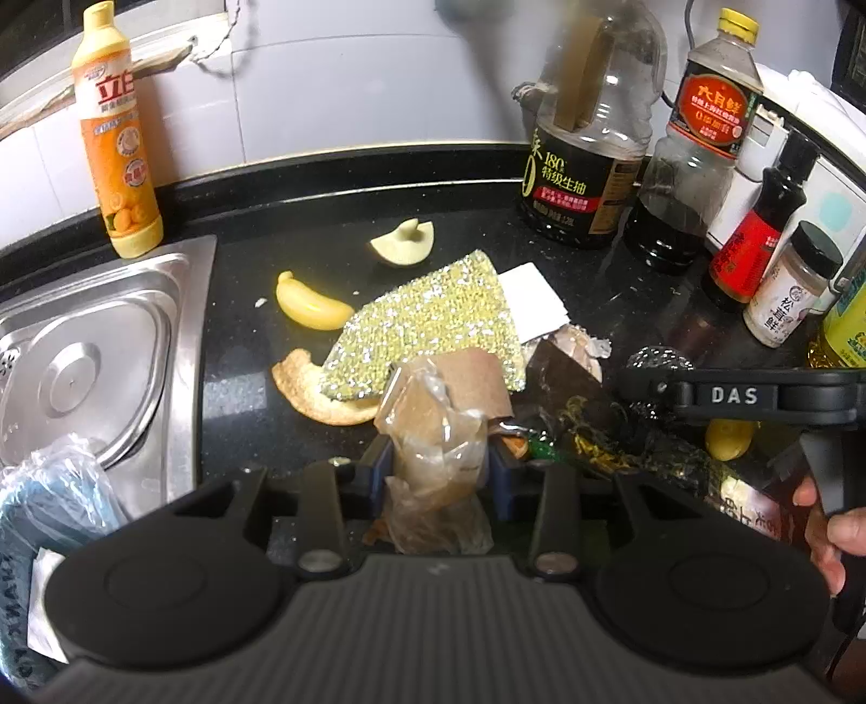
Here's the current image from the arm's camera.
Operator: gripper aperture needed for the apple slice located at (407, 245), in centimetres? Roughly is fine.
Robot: 3 centimetres
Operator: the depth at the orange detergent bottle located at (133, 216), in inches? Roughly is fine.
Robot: 10 inches
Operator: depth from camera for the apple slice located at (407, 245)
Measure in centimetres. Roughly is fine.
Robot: 29 centimetres
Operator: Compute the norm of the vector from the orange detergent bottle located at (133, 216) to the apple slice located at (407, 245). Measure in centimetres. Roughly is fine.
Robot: 25 centimetres
